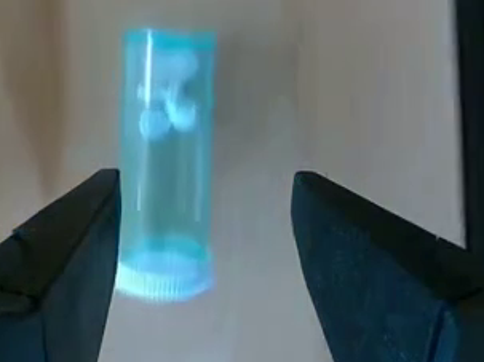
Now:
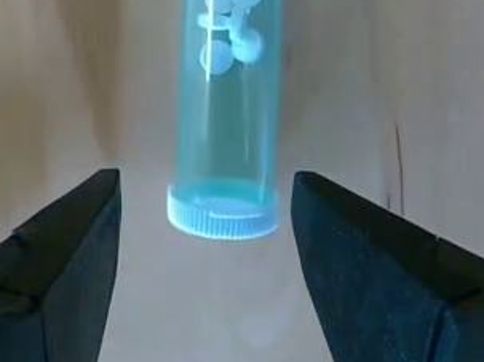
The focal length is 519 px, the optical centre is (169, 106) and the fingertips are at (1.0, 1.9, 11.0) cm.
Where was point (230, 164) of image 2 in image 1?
[171, 222]
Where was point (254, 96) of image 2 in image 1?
[190, 159]
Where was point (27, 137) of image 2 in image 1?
out of view
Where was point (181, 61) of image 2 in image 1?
[121, 129]
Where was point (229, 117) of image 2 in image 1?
[167, 179]
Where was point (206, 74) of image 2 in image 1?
[145, 140]
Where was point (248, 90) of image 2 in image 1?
[184, 154]
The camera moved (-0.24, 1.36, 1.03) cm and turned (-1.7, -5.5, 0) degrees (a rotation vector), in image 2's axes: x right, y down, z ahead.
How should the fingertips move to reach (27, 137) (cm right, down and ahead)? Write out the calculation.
Match in image 1: out of view, so can't triangulate
Depth by eye ~ 13.4 cm
Right of the camera = (x - centre x) * depth / focal length = (27 - 169) * 13.4 / 519 = -3.7 cm
Down from the camera = (y - centre y) * depth / focal length = (137 - 106) * 13.4 / 519 = 0.8 cm
Offset = (right, down, depth) - fingertips = (-3.7, 0.8, 13.4) - (1.0, 1.9, 11.0) = (-4.7, -1.1, 2.4) cm
If I closed now, would that point be between the fingertips? no
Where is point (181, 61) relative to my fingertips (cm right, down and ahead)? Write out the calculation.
Match in image 1: (121, 129)
Lens distortion: small
Corrected for the turn = (121, 129) rotated by (1.7, 5.5, 0) degrees = (171, 114)
Shift in y = 114 - 61 = 53 px
Pixels from centre = 114 - 106 = 8 px
Depth = (focal length * move down - pixels from centre * move ahead) / shift = (519 * 1.36 - 8 * 1.03) / 53 = (705.84 - 8.24) / 53 = 697.6 / 53 = 13.2 cm
Right of the camera = (x - centre x) * depth / focal length = (181 - 169) * 13.2 / 519 = 0.3 cm
Down from the camera = (y - centre y) * depth / focal length = (61 - 106) * 13.2 / 519 = -1.1 cm
Offset = (right, down, depth) - fingertips = (0.3, -1.1, 13.2) - (1.0, 1.9, 11.0) = (-0.7, -3.0, 2.2) cm
If I closed now, would that point be between the fingertips? no
